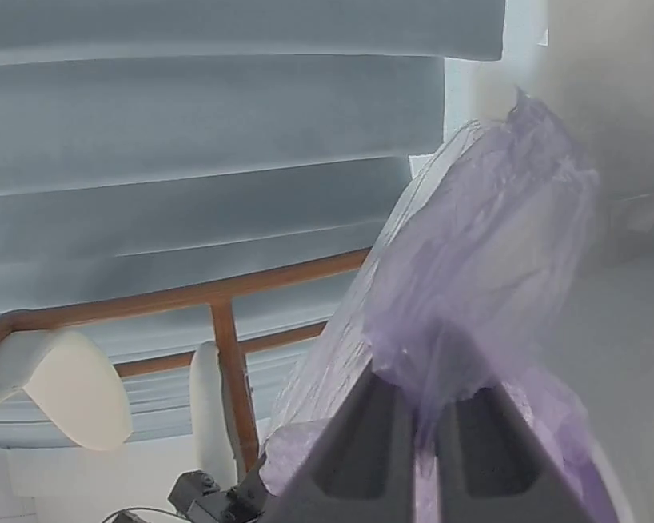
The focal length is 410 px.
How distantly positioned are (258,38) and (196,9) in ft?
0.200

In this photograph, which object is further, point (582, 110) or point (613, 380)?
point (582, 110)

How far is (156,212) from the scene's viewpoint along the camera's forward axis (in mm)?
639

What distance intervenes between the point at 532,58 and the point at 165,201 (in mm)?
559

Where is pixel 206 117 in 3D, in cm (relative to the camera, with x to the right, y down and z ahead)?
(-15.1, -16.5, 48.8)

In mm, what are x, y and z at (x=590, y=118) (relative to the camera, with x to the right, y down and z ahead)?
(271, -136, 354)

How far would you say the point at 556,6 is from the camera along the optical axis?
13.68 inches

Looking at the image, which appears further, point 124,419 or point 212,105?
point 124,419

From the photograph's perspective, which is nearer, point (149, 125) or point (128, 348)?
point (149, 125)

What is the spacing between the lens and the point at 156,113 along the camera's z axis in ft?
1.543

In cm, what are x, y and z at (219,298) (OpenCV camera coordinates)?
(-14.1, 5.1, 57.1)

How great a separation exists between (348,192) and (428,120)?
19.8 cm

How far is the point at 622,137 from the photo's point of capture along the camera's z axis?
0.321 metres

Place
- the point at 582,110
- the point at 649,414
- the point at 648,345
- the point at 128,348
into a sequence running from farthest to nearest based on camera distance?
the point at 128,348
the point at 582,110
the point at 648,345
the point at 649,414

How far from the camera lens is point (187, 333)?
1.001m

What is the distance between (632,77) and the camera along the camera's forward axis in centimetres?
28.8

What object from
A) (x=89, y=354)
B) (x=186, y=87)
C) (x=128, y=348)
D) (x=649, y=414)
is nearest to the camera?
(x=649, y=414)

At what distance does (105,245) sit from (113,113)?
25.0 cm

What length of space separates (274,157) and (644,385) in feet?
1.529

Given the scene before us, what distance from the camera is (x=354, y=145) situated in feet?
1.809

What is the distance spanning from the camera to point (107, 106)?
1.484 feet

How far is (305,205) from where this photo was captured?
0.695 m

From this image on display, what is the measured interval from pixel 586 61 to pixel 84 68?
1.848 feet
